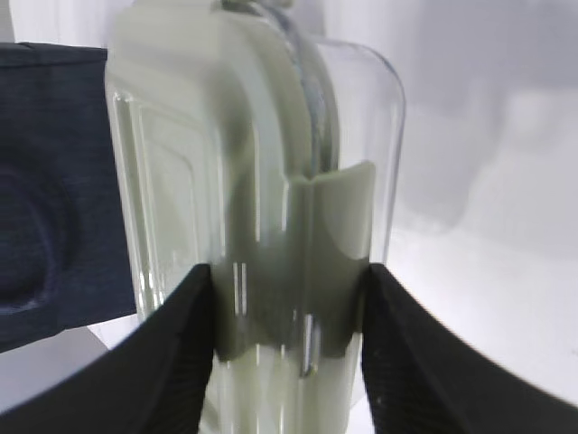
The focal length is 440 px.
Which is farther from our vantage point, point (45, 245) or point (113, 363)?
point (45, 245)

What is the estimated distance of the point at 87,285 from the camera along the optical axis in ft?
1.19

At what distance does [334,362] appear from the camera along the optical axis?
10.9cm

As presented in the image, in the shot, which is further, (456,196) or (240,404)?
(456,196)

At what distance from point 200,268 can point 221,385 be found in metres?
0.03

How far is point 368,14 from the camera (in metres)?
0.20

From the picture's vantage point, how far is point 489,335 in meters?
0.18

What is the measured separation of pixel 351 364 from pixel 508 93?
111 mm

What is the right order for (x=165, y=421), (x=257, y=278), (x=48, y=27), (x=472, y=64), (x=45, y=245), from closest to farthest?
(x=165, y=421)
(x=257, y=278)
(x=472, y=64)
(x=45, y=245)
(x=48, y=27)

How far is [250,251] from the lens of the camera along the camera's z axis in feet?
0.32

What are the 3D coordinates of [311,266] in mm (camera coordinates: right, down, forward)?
(4, 14, 95)

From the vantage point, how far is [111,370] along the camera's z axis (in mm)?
71

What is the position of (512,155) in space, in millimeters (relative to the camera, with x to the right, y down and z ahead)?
(81, -17, 163)

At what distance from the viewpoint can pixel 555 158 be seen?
0.15m

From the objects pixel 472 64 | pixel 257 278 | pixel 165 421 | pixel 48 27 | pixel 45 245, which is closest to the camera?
pixel 165 421

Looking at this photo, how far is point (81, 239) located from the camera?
0.35 metres

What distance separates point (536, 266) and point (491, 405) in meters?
0.12

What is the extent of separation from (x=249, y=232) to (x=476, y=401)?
0.176 ft

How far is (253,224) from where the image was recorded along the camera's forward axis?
0.10m

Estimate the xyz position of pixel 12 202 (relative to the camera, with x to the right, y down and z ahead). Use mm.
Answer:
(-196, 2, 315)

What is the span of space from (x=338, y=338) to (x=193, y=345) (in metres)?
0.04

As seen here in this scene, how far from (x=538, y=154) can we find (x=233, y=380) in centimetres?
12.6
